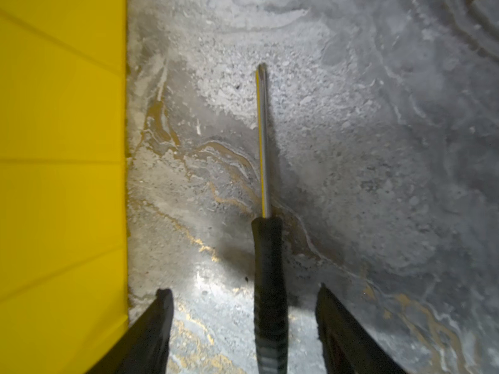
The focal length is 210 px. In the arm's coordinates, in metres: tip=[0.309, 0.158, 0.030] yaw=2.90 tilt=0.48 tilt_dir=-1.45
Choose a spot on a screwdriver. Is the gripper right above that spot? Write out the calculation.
Screwdriver: pixel (267, 246)
Spot straight below the gripper: (254, 296)
Gap right in the image ≈ 0.006 m
Gap up in the image ≈ 0.023 m
Image right, in the arm's axes = (cos(yaw), sin(yaw)) = (cos(2.90), sin(2.90)) = (-0.971, 0.239)
Image up, in the arm's axes = (-sin(yaw), cos(yaw)) = (-0.239, -0.971)
Move = gap right * image right + gap up * image up = 0.006 * (-0.971, 0.239) + 0.023 * (-0.239, -0.971) = (-0.011, -0.021) m
Goal = tip + move = (0.309, 0.158) + (-0.011, -0.021) = (0.298, 0.137) m
Length of the move = sqrt((-0.011)^2 + (-0.021)^2) = 0.024 m
Lined up (within 0.02 m)? 0.024 >= 0.02, so no
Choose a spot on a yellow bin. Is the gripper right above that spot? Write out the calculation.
Yellow bin: pixel (37, 162)
Spot straight below the gripper: (254, 296)
Gap right in the image ≈ -0.081 m
Gap up in the image ≈ 0.058 m
Image right, in the arm's axes = (cos(yaw), sin(yaw)) = (cos(2.90), sin(2.90)) = (-0.971, 0.239)
Image up, in the arm's axes = (-sin(yaw), cos(yaw)) = (-0.239, -0.971)
Move = gap right * image right + gap up * image up = -0.081 * (-0.971, 0.239) + 0.058 * (-0.239, -0.971) = (0.065, -0.076) m
Goal = tip + move = (0.309, 0.158) + (0.065, -0.076) = (0.374, 0.082) m
Length of the move = sqrt(0.065^2 + (-0.076)^2) = 0.100 m
Lined up (within 0.02 m)? 0.100 >= 0.02, so no
